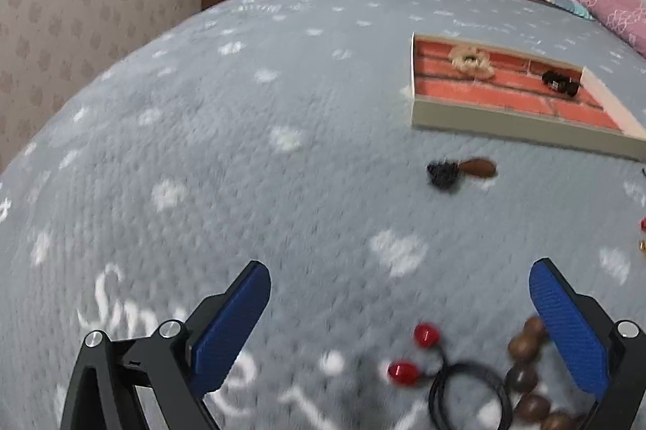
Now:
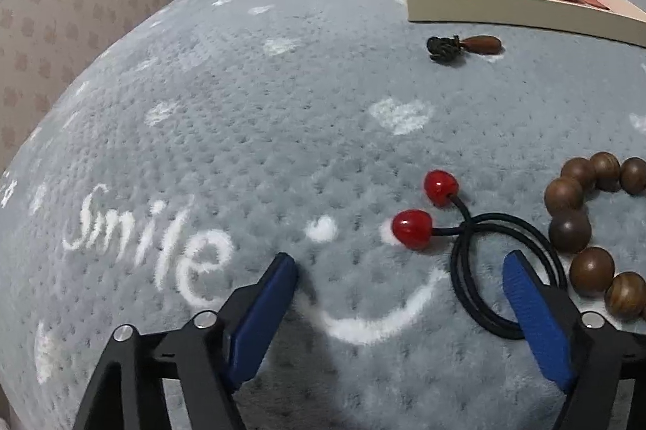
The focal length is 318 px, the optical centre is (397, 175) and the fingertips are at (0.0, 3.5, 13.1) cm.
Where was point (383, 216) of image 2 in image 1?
[379, 357]
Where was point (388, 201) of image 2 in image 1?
[384, 344]
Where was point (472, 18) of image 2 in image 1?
[471, 128]
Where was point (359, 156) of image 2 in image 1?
[361, 297]
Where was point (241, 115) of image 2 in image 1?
[250, 225]
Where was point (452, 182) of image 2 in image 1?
[437, 334]
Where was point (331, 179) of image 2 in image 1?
[337, 318]
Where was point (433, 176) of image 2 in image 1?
[421, 328]
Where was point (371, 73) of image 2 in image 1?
[373, 195]
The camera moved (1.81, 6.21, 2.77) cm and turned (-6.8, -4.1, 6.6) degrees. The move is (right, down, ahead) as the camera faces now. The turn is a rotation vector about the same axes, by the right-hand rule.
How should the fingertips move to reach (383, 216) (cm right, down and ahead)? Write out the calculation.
Match in image 1: (379, 357)
Lens distortion: too large to triangulate
Estimated depth: about 13.5 cm
Right of the camera = (x - centre x) * depth / focal length = (383 - 397) * 13.5 / 318 = -0.6 cm
Down from the camera = (y - centre y) * depth / focal length = (216 - 175) * 13.5 / 318 = 1.7 cm
Offset = (right, down, depth) - fingertips = (-0.6, 1.7, 13.5) - (0.0, 3.5, 13.1) = (-0.6, -1.8, 0.4) cm
Between the fingers? maybe
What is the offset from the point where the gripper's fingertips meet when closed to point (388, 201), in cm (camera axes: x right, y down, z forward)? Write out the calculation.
Match in image 1: (384, 344)
Lens distortion: too large to triangulate
Estimated depth: about 14.1 cm
Right of the camera = (x - centre x) * depth / focal length = (388 - 397) * 14.1 / 318 = -0.4 cm
Down from the camera = (y - centre y) * depth / focal length = (201 - 175) * 14.1 / 318 = 1.2 cm
Offset = (right, down, depth) - fingertips = (-0.4, 1.2, 14.1) - (0.0, 3.5, 13.1) = (-0.4, -2.3, 1.0) cm
Between the fingers? no
